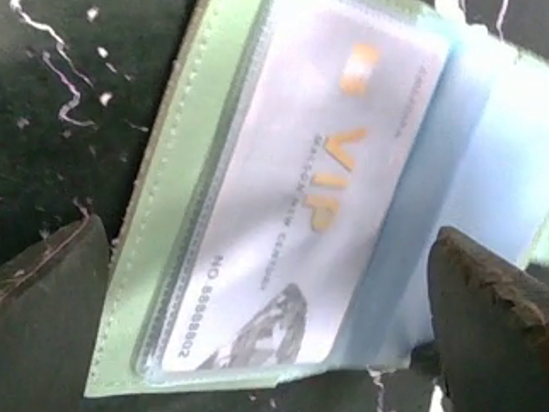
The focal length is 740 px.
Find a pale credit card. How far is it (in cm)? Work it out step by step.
Position in the image: (346, 75)
Edge pixels: (250, 366), (364, 10)
Apparent size = √((364 − 250)² + (366 − 10)²) = 374 px
Physical size ≈ 9.1 cm
Distance from the camera = focal length × physical size ÷ apparent size = 740 × 9.1 ÷ 374 = 18.0 cm
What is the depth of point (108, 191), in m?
0.149
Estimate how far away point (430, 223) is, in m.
0.201
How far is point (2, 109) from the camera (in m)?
0.130
